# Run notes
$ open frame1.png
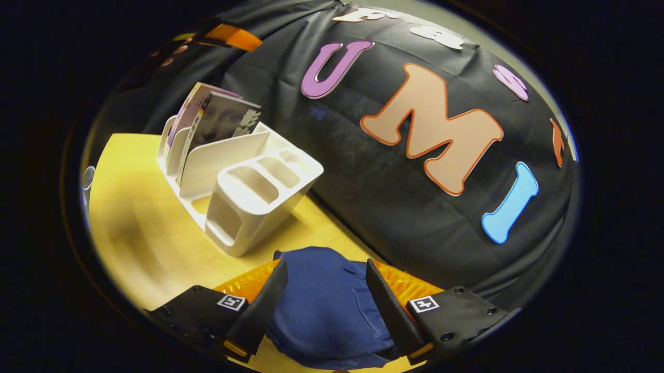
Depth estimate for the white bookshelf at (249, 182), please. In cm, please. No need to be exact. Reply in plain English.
It's 26 centimeters away.
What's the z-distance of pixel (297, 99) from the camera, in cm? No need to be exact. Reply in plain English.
Approximately 51 centimeters.
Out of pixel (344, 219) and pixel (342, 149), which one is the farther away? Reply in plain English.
Pixel (344, 219) is the more distant one.
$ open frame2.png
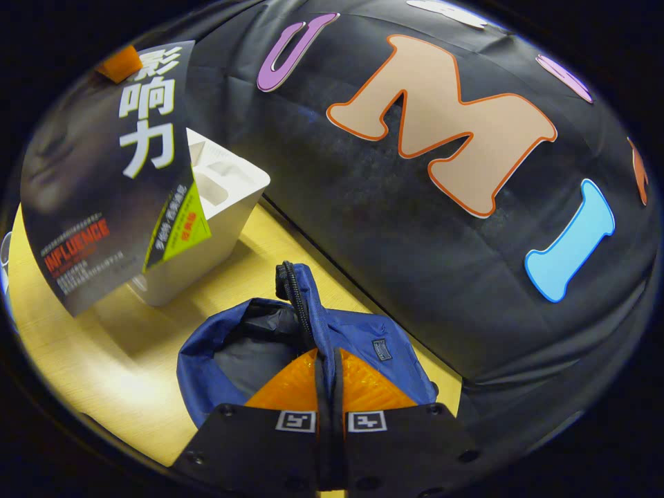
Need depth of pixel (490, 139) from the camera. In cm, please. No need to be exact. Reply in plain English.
About 26 centimeters from the camera.
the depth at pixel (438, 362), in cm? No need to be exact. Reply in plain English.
It's 50 centimeters away.
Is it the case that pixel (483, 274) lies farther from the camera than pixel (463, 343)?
No.
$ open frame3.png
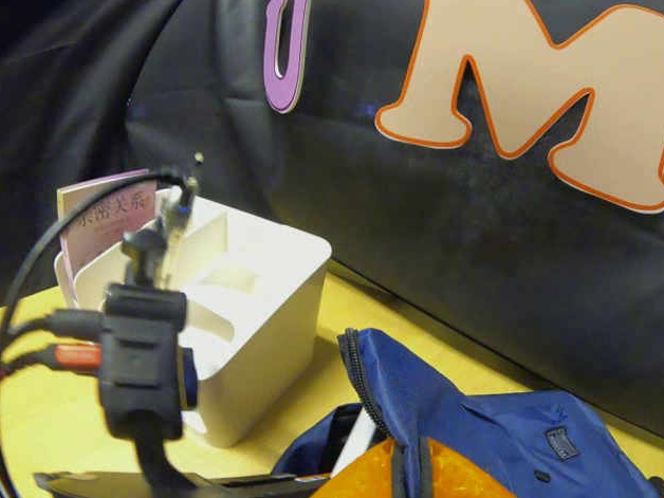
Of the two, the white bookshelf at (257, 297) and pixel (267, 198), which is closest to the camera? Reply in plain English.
The white bookshelf at (257, 297) is closer.
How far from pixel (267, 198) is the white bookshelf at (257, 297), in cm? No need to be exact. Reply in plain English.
Estimated: 34 centimeters.
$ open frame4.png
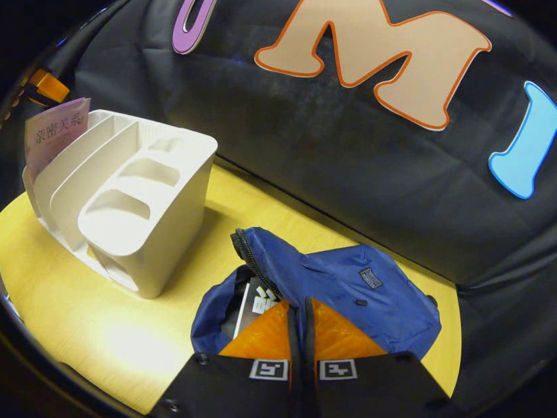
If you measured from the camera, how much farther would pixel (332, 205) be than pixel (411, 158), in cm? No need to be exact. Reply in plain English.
Looks like 16 centimeters.
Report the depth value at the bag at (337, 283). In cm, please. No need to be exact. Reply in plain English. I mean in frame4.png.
35 centimeters, roughly.
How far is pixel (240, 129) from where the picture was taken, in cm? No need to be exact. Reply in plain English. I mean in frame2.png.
Approximately 46 centimeters.
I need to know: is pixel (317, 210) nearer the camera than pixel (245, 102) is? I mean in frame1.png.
No.
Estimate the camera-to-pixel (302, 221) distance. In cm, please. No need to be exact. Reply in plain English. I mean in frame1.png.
I'd say 48 centimeters.
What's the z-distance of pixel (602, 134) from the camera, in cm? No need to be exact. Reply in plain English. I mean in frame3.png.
Maybe 25 centimeters.
